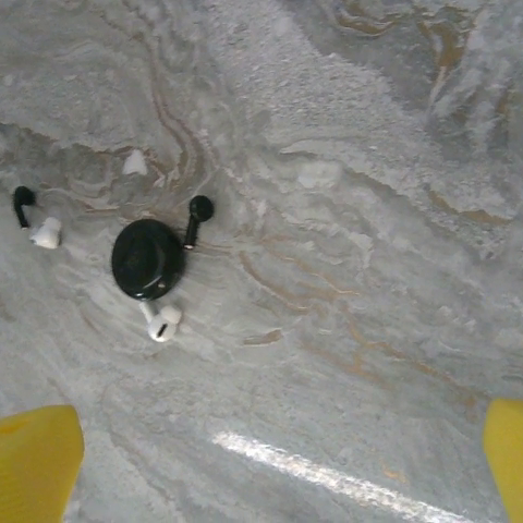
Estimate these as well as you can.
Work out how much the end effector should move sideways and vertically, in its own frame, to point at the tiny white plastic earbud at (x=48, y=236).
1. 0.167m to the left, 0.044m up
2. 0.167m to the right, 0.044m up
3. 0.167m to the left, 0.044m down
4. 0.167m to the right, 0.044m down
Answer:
3
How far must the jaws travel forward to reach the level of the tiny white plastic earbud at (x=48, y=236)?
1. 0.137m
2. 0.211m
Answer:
2
